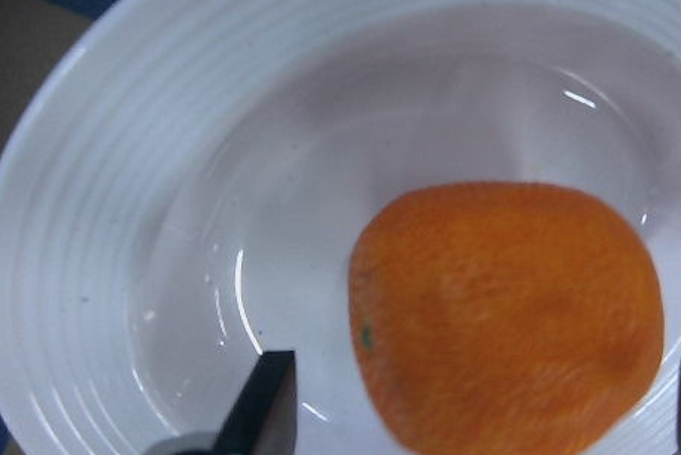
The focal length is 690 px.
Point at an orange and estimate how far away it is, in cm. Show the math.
Pixel: (504, 300)
Opposite edges: (350, 328), (662, 328)
Apparent size = 662 - 350 = 312 px
Actual size ≈ 7.8 cm
Depth = focal length · actual size / apparent size = 690 · 7.8 / 312 = 17.2 cm
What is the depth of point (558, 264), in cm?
16.3
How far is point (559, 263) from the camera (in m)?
0.16
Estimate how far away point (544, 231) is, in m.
0.17
